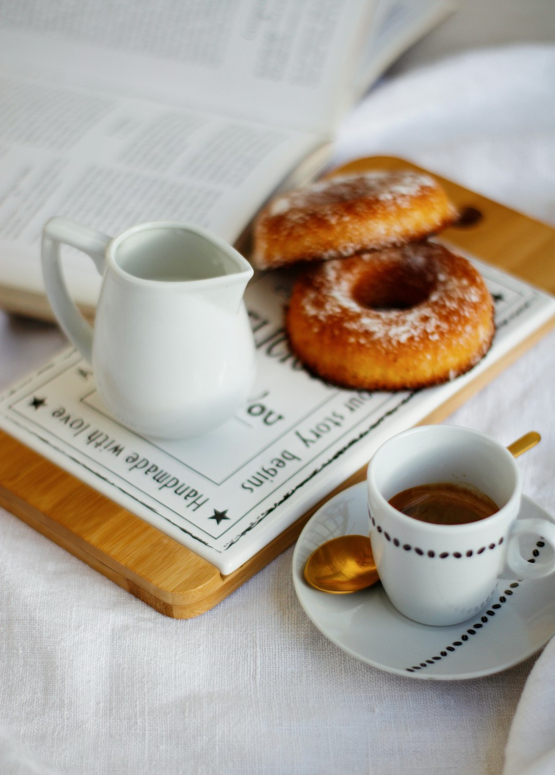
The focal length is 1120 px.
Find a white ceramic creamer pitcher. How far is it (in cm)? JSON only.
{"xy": [160, 323], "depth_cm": 42.0}
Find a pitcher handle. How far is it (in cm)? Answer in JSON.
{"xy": [57, 281], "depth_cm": 45.9}
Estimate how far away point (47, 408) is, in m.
0.485
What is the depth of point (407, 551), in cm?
37.5
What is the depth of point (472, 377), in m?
0.495
